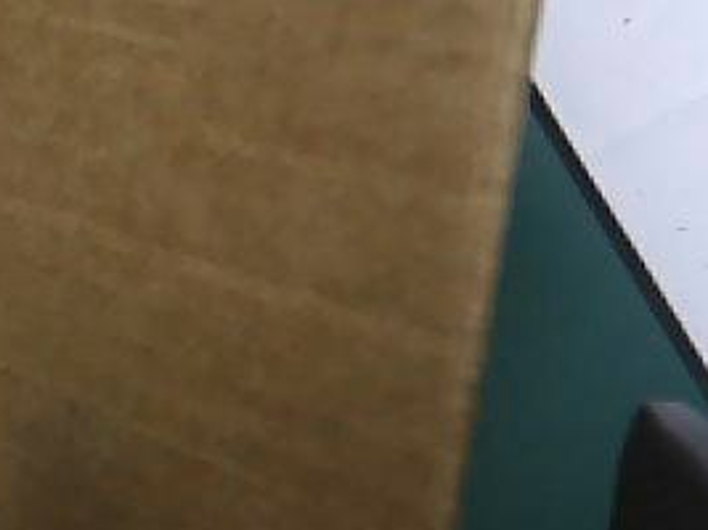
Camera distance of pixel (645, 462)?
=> 116 mm
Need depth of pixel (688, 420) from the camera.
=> 118 mm
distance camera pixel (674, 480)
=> 110 mm
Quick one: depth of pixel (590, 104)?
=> 223 mm
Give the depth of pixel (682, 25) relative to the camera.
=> 221 mm
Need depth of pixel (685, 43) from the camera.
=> 222 mm
